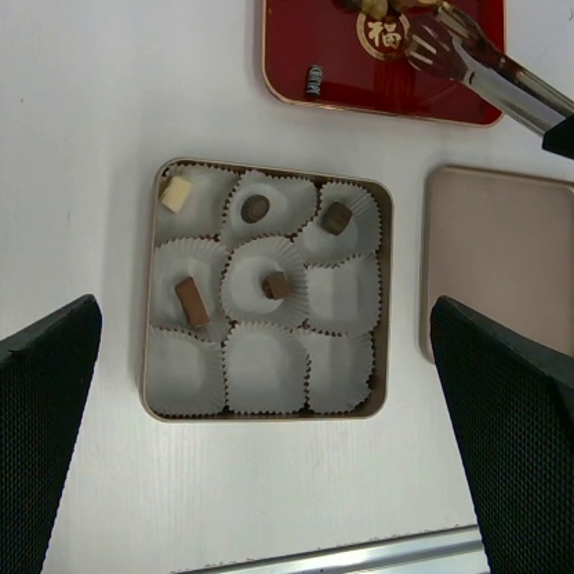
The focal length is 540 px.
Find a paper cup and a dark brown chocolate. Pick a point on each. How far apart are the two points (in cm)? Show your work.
Paper cup: pixel (265, 359), depth ≈ 41.5 cm
Dark brown chocolate: pixel (278, 287), depth ≈ 42.2 cm
Offset in the image plane ≈ 5.5 cm
Depth offset = 42.2 - 41.5 = 0.7 cm
Total distance = √(offset in the image plane² + depth offset²) = √(5.5² + 0.7²) = 5.5 cm
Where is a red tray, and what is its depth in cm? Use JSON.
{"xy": [369, 76], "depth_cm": 48.4}
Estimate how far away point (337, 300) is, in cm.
43.3
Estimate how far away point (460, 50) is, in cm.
41.6
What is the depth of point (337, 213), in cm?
44.4
